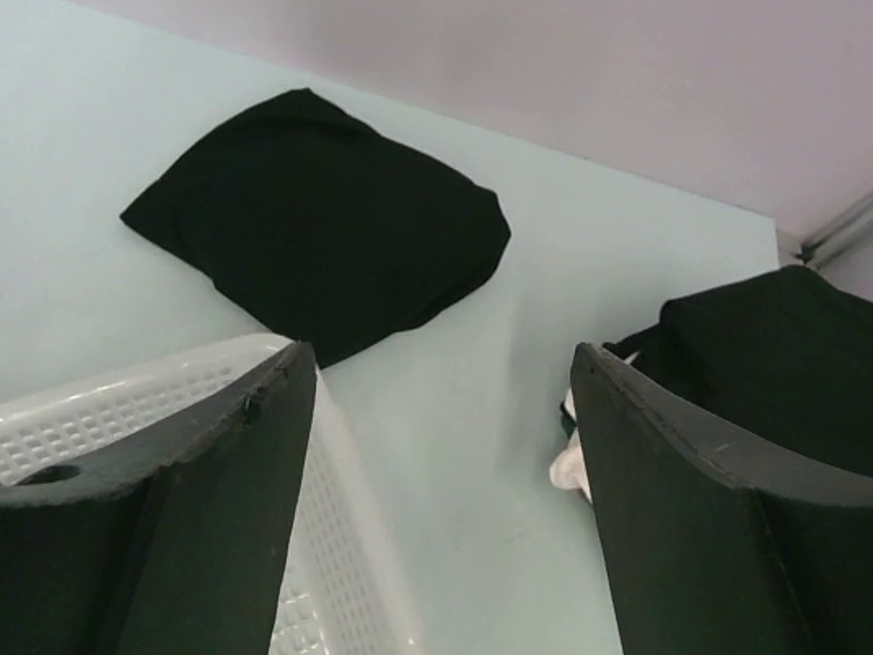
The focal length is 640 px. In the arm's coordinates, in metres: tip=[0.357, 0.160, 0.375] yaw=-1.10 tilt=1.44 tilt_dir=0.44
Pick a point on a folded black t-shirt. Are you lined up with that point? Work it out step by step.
Folded black t-shirt: at (326, 220)
Spot straight below the gripper: (357, 542)
Gap right in the image ~ -0.039 m
Gap up in the image ~ 0.247 m
Image right, in the arm's axes = (cos(yaw), sin(yaw)) = (cos(-1.10), sin(-1.10)) = (0.454, -0.891)
Image up, in the arm's axes = (-sin(yaw), cos(yaw)) = (0.891, 0.454)
Move = gap right * image right + gap up * image up = -0.039 * (0.454, -0.891) + 0.247 * (0.891, 0.454) = (0.202, 0.147) m
New position = tip + move = (0.357, 0.160) + (0.202, 0.147) = (0.559, 0.307) m
Distance to move = sqrt(0.202**2 + 0.147**2) = 0.250 m
Lined up (within 0.02 m)? 0.250 >= 0.02, so no
